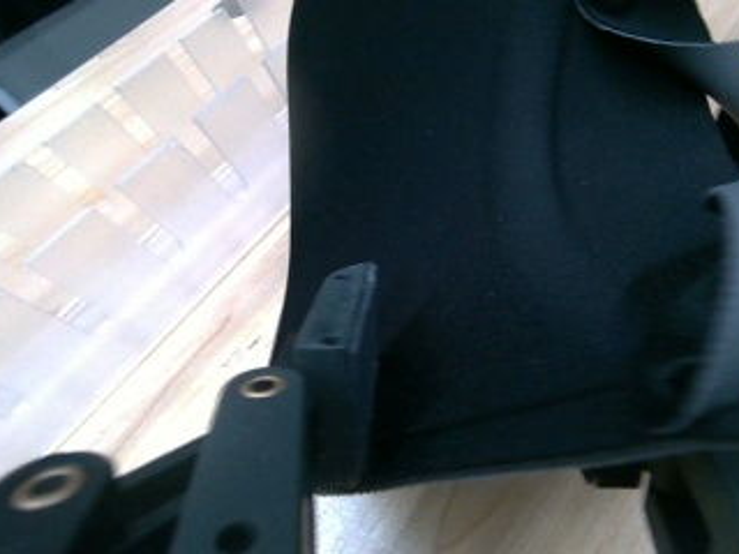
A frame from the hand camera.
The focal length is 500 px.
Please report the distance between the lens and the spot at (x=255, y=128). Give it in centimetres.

Approximately 21.8 cm.

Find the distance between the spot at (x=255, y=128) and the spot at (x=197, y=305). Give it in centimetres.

Estimated: 8.3 cm.

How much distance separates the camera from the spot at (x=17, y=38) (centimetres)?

About 139.3 cm from the camera.

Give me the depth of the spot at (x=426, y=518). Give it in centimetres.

Around 15.3 cm.

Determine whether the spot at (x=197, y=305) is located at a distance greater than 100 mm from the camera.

yes

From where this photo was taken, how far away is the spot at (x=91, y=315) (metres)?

I'd say 0.198 m.

